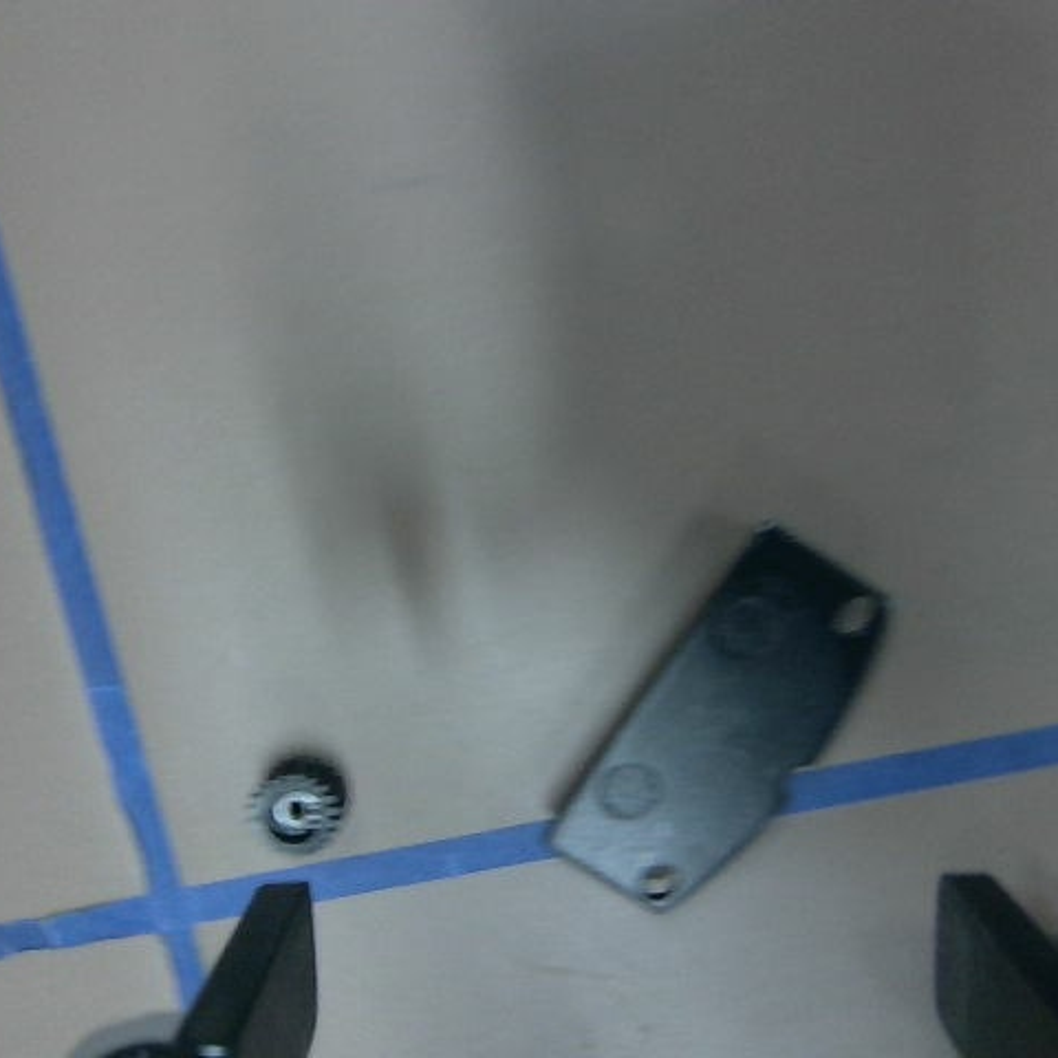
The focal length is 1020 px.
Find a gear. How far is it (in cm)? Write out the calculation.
Position in the image: (300, 803)
Endpoints: (273, 839), (330, 768)
Size in the image = √((330 - 273)² + (839 - 768)²) = 91 px
Physical size ≈ 2.3 cm
Distance = focal length × physical size / size in the image = 1020 × 2.3 / 91 = 25.8 cm
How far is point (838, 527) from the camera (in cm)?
23.4
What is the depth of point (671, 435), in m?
0.232
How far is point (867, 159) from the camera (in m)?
0.220
